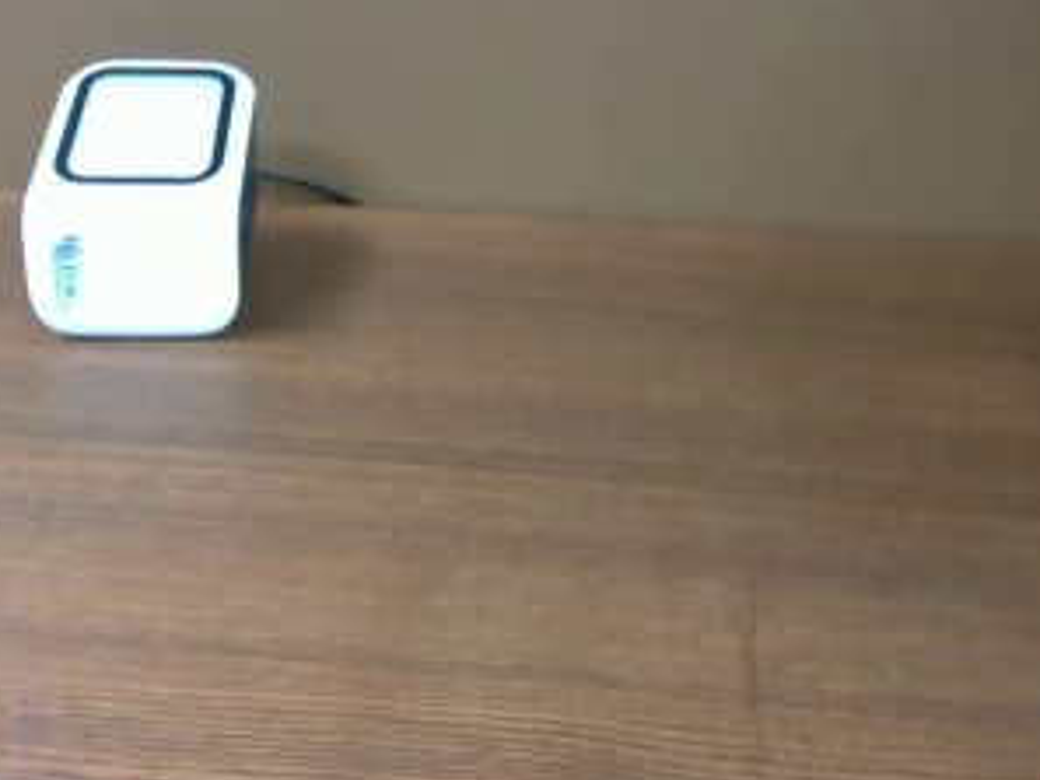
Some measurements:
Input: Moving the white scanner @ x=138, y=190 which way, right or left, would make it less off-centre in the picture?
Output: right
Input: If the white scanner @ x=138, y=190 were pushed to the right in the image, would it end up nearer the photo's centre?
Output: yes
